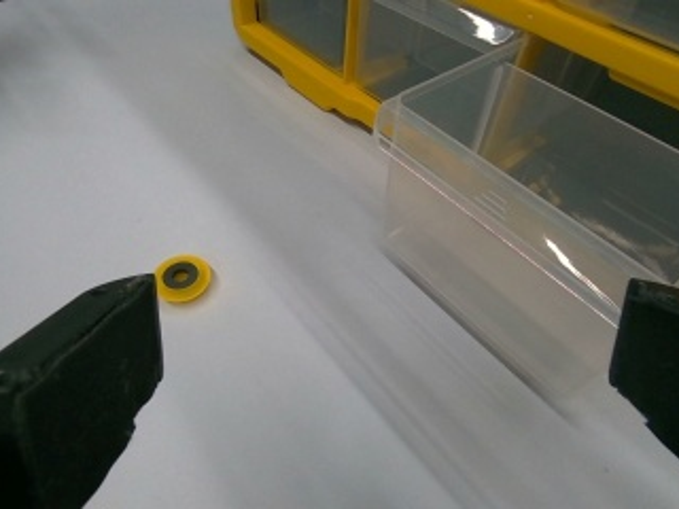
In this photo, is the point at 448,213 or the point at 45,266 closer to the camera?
the point at 448,213

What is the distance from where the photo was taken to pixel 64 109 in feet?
1.104

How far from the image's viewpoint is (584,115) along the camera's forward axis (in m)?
0.189

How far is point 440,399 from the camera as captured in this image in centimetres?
20.6

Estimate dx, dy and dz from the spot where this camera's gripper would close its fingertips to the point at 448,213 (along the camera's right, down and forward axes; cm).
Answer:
(3.3, -2.2, 6.5)

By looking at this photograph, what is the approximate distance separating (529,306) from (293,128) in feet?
0.730

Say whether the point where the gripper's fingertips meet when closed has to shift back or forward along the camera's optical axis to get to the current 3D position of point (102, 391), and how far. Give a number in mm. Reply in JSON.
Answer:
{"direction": "back", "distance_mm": 43}

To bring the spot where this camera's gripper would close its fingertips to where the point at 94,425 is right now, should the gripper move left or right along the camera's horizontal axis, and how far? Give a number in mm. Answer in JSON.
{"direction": "left", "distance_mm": 45}

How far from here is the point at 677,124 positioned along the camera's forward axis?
0.191 m

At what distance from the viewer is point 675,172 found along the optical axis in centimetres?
17.2

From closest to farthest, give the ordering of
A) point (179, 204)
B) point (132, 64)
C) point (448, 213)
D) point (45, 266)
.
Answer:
1. point (448, 213)
2. point (45, 266)
3. point (179, 204)
4. point (132, 64)

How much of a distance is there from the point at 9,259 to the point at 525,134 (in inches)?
10.72

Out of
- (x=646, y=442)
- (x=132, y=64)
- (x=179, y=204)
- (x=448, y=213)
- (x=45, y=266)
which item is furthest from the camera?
(x=132, y=64)

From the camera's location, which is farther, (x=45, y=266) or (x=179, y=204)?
(x=179, y=204)

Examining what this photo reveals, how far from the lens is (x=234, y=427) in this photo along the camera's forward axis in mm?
194

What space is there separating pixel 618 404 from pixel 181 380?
7.80 inches

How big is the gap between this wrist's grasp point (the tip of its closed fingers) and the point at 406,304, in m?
0.129

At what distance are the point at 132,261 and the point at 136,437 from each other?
97mm

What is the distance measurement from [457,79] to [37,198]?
248 millimetres

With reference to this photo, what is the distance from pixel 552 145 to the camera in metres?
0.209

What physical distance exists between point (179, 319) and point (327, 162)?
144 millimetres

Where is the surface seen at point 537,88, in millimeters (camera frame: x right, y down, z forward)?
(86, -72, 199)

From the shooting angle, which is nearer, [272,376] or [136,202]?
[272,376]

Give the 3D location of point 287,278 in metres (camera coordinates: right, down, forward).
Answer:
(-0.028, 0.013, 0.245)

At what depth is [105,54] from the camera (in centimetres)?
39.1

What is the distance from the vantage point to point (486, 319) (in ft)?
0.640

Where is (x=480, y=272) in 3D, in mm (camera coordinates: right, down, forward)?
(56, 7, 183)
